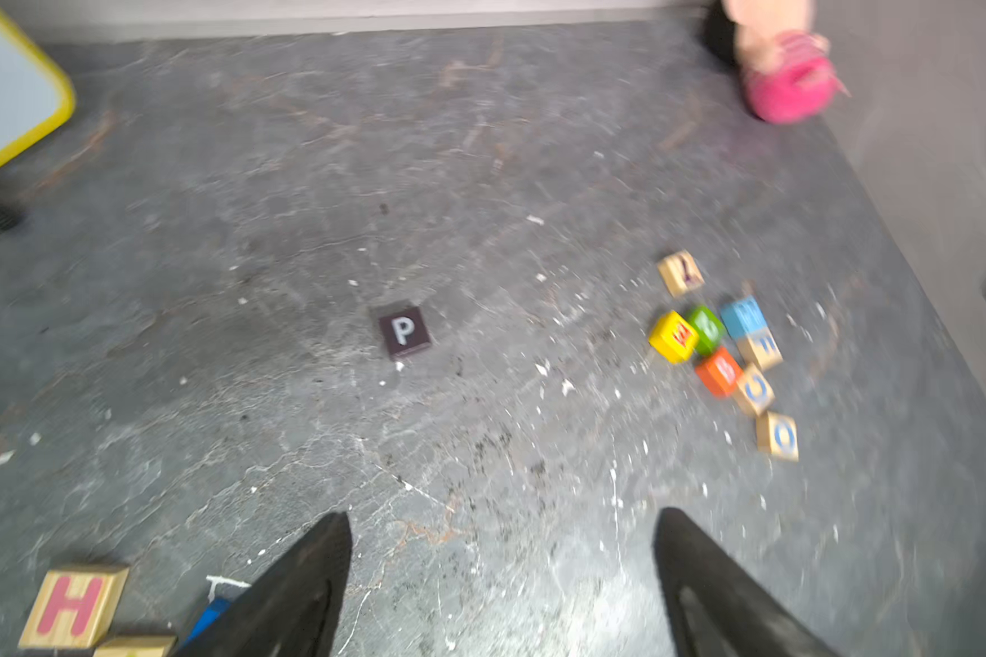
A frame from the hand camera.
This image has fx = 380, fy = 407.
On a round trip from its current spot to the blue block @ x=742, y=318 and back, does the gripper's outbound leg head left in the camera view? no
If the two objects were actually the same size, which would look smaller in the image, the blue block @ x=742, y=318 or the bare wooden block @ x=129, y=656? the blue block
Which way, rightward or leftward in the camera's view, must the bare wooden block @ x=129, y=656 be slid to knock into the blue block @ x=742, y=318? rightward
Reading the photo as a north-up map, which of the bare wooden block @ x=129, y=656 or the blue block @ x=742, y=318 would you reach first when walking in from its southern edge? the bare wooden block
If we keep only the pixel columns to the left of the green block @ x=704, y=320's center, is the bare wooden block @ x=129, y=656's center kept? yes
